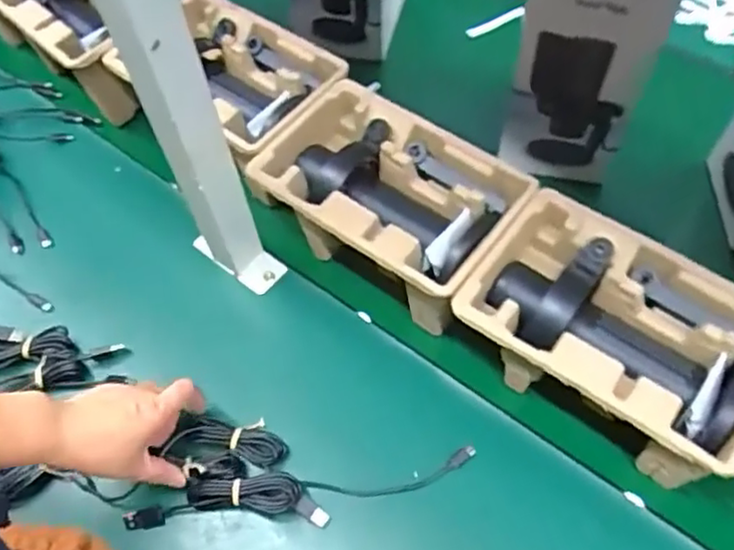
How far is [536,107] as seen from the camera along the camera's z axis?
0.63 m

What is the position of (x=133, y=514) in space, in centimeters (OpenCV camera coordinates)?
(-19.0, 19.4, 53.6)

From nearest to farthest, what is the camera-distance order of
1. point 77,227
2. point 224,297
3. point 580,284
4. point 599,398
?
point 599,398 < point 580,284 < point 224,297 < point 77,227

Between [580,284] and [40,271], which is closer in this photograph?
[580,284]

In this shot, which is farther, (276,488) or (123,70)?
(123,70)

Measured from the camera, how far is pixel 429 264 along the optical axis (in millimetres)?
559

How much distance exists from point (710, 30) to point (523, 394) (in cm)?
54.6

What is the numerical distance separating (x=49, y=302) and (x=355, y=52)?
44.2 centimetres

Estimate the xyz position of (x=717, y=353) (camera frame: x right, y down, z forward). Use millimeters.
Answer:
(265, 60, 500)

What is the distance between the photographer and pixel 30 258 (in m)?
0.68

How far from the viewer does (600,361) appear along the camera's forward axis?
1.583 feet

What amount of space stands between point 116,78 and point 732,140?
2.098 feet

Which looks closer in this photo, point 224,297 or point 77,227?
point 224,297

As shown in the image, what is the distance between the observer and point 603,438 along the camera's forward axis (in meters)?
0.56

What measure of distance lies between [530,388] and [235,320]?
28.7 cm

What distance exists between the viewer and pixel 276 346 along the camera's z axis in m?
0.64

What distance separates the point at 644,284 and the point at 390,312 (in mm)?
228

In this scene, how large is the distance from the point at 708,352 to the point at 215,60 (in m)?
0.56

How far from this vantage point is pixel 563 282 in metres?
0.53

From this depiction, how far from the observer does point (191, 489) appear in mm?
533

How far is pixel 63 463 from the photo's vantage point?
45.1 cm

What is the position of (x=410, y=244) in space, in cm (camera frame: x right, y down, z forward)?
(3.6, -2.5, 54.6)

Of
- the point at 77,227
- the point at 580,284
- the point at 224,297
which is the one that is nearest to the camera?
the point at 580,284
